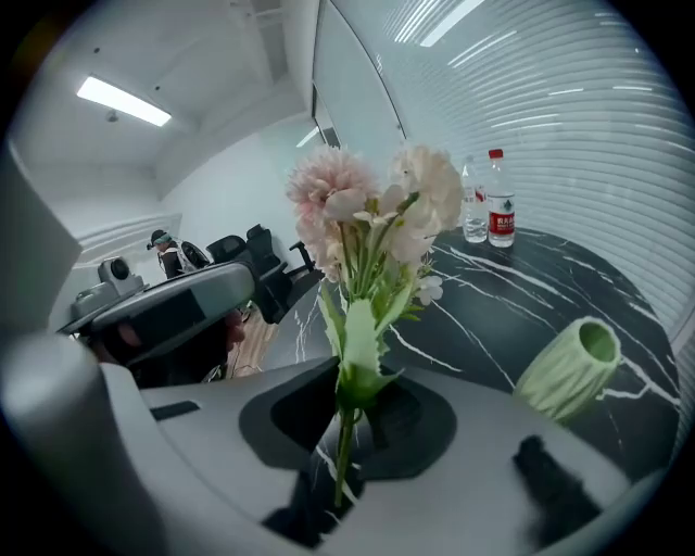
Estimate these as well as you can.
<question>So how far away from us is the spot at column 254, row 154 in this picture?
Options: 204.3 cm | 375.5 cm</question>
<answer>204.3 cm</answer>
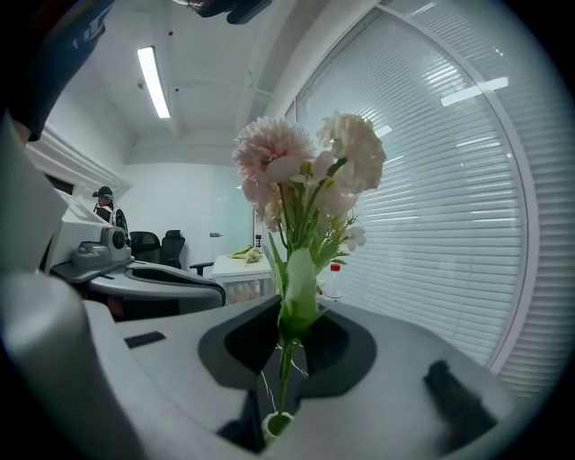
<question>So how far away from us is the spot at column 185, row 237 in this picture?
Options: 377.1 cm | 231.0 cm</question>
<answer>231.0 cm</answer>
